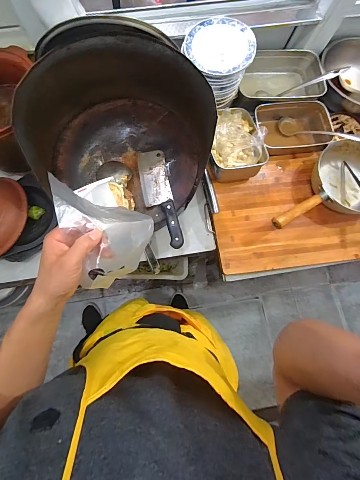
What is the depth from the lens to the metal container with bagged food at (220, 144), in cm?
72.9
